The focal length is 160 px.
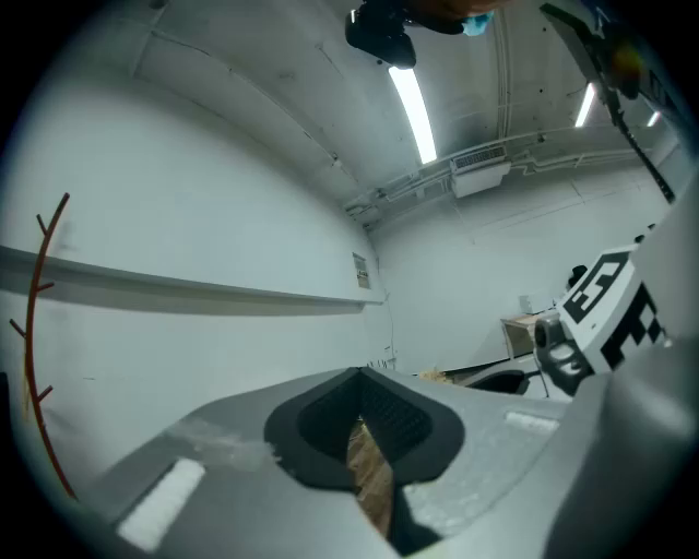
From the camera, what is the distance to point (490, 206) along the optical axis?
2.158 meters

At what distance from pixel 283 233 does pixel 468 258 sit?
2.618 meters

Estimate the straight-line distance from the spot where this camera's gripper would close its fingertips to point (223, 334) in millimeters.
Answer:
1125

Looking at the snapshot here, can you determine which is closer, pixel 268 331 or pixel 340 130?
pixel 268 331

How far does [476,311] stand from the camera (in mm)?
2107

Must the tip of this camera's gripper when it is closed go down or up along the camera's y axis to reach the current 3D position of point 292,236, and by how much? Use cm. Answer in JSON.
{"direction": "up", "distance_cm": 47.5}

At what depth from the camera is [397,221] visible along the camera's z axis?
3037 mm

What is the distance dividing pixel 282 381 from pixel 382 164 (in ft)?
9.249

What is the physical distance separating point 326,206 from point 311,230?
655mm

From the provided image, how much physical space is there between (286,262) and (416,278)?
7.061ft

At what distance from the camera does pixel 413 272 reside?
8.971 feet

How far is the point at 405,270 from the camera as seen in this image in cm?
281.4

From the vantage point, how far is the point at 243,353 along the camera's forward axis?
912 millimetres

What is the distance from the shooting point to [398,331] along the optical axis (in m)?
2.692

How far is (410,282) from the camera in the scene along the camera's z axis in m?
2.735

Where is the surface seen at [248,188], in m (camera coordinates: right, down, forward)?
(-0.844, -0.766, 1.095)

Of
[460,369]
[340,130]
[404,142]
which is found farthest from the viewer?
[460,369]

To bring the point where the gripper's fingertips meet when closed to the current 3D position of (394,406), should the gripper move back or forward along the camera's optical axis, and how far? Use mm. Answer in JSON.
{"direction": "back", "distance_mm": 42}

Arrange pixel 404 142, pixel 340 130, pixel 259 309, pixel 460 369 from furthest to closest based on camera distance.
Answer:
pixel 460 369
pixel 404 142
pixel 340 130
pixel 259 309

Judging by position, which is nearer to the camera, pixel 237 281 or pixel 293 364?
pixel 237 281

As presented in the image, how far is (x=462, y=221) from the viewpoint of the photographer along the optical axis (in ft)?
7.862

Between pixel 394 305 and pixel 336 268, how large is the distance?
1401mm

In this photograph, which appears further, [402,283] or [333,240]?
[402,283]

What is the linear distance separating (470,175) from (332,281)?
249.4 centimetres

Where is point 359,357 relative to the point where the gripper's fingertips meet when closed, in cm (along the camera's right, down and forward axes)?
(8.8, 93.9, 194.3)

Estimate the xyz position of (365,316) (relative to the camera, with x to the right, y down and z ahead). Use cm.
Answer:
(19.2, 50.7, 243.4)

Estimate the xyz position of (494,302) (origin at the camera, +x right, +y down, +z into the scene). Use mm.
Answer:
(2098, 304, 1984)
